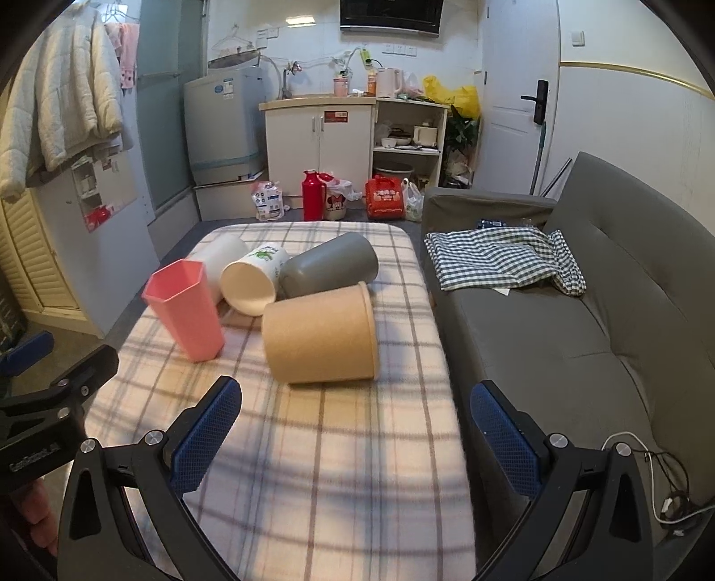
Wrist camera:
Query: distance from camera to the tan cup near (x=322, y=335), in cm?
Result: The depth is 20.6 centimeters.
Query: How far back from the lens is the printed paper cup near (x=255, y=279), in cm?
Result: 29.4 centimeters.
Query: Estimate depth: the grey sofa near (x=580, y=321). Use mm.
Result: That's 604 millimeters.
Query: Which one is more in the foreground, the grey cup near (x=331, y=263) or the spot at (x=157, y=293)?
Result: The spot at (x=157, y=293) is closer to the camera.
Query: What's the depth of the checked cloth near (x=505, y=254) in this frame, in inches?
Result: I'd estimate 29.7 inches.
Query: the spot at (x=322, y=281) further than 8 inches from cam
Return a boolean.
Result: True
